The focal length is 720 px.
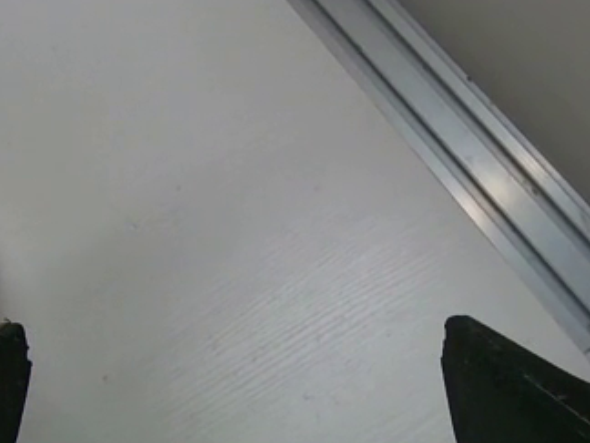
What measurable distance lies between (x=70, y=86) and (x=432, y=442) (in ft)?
1.120

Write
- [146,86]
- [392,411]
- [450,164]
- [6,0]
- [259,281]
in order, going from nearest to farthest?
1. [392,411]
2. [259,281]
3. [450,164]
4. [146,86]
5. [6,0]

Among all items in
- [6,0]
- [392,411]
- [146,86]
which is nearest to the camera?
[392,411]

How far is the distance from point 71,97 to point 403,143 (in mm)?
234

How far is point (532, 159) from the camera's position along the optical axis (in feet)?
1.559

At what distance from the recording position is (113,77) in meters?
0.510

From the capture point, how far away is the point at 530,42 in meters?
0.442

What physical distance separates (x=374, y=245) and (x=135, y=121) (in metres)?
0.186

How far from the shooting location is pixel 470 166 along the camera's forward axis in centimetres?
47.2

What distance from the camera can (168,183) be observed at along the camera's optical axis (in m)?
0.475

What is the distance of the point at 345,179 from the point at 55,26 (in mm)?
251

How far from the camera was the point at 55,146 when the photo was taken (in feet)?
1.617

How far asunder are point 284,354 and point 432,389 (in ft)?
0.287

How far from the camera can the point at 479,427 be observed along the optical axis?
0.125 meters

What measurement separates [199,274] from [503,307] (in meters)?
0.185

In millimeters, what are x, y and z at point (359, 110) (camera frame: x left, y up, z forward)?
(-42, 74, 485)

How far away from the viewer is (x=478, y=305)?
1.412 feet

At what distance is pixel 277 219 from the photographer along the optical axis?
0.460 metres

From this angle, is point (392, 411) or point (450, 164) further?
point (450, 164)

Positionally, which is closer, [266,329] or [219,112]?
[266,329]

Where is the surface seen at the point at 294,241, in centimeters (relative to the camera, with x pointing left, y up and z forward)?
(0.1, -1.3, 45.4)

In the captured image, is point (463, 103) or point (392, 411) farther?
point (463, 103)

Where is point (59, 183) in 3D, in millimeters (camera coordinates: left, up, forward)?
(160, 26, 482)
